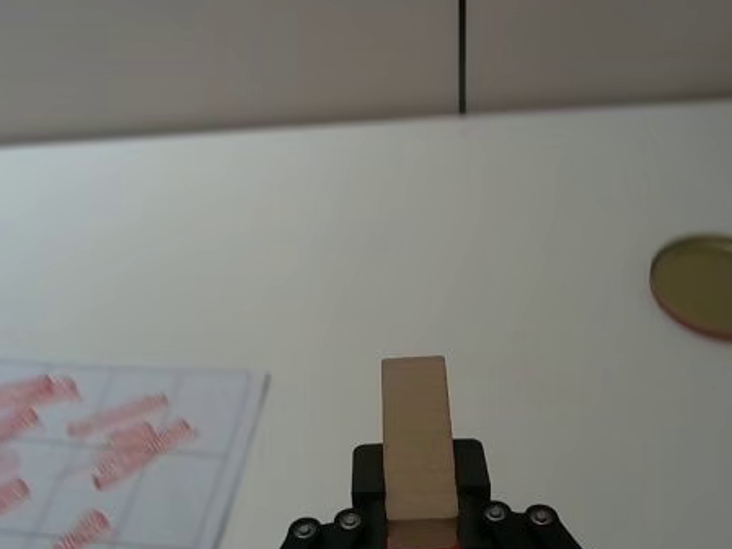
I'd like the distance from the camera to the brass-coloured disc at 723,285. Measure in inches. 11.9
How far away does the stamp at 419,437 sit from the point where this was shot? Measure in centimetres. 16.5
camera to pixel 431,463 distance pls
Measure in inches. 6.3
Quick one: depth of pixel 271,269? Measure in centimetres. 34.3
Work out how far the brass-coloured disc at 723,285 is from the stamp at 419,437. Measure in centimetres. 21.5
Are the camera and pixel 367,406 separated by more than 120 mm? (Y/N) Y
